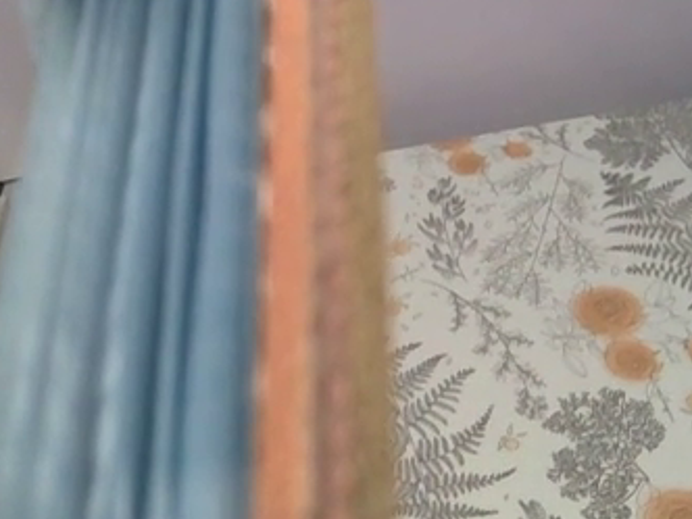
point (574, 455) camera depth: 50 centimetres
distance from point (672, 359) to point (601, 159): 19 centimetres
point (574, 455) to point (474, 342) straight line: 9 centimetres
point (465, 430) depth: 52 centimetres
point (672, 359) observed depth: 54 centimetres
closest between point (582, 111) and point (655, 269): point (655, 269)
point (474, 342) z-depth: 56 centimetres
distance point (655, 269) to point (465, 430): 17 centimetres
